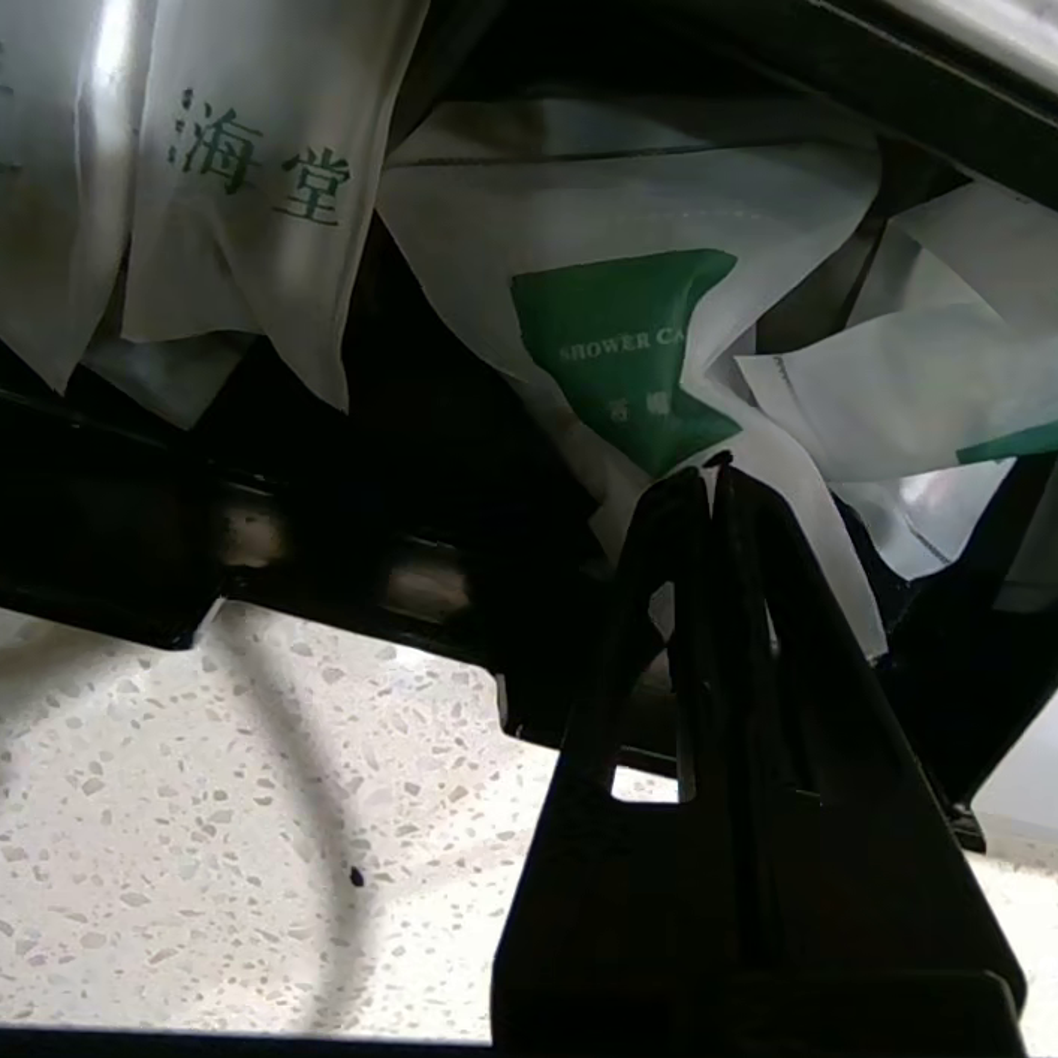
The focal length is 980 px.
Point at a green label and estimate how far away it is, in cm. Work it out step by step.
Location: (605, 312)
Edges: (621, 260), (651, 475)
Size in pixels = sqrt((651 - 621)^2 + (475 - 260)^2) = 217 px
Physical size: about 2.6 cm
Distance = focal length * physical size / size in pixels = 980 * 2.6 / 217 = 11.7 cm
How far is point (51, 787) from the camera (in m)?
0.208
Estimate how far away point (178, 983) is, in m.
0.243
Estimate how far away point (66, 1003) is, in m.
0.242
